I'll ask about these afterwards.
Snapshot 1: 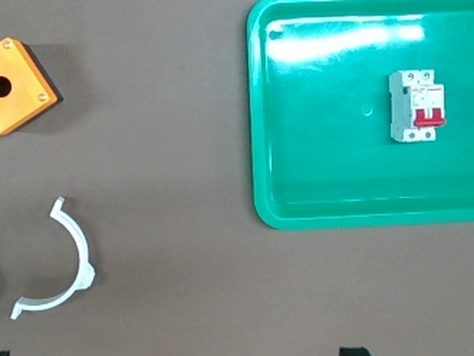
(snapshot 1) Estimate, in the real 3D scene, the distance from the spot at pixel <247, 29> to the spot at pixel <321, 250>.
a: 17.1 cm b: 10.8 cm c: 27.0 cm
c: 27.0 cm
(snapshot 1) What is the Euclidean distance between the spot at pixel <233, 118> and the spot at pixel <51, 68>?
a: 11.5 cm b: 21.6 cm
b: 21.6 cm
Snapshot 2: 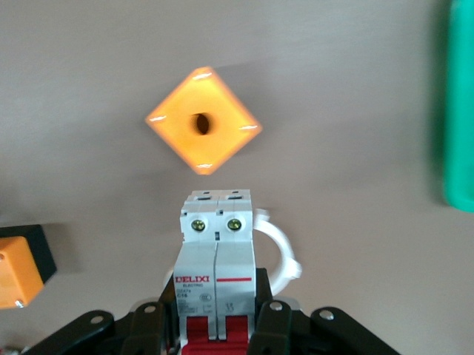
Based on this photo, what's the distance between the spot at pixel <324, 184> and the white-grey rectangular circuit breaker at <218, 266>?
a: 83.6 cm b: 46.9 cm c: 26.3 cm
c: 26.3 cm
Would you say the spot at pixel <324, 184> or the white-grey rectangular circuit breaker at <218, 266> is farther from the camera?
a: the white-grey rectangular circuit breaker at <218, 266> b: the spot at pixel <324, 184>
b: the spot at pixel <324, 184>
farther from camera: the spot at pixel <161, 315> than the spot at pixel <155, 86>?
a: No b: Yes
a: No
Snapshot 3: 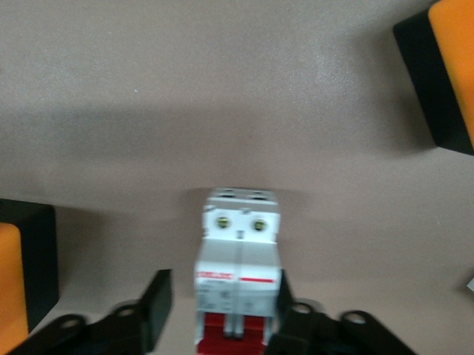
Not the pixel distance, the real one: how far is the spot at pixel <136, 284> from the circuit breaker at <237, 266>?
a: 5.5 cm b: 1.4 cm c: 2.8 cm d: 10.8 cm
d: 10.8 cm
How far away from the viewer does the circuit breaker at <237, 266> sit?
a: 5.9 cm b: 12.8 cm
b: 12.8 cm
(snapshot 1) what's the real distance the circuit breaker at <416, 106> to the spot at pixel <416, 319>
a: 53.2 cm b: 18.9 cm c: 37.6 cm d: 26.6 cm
d: 26.6 cm
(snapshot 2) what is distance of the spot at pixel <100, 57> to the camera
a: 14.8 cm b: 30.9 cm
b: 30.9 cm
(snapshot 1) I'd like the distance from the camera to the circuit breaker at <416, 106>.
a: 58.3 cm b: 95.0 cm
a: 58.3 cm
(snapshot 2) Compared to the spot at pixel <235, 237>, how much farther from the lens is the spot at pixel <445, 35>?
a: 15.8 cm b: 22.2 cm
a: 15.8 cm
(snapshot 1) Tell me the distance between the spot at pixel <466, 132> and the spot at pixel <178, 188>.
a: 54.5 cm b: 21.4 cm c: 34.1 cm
c: 34.1 cm
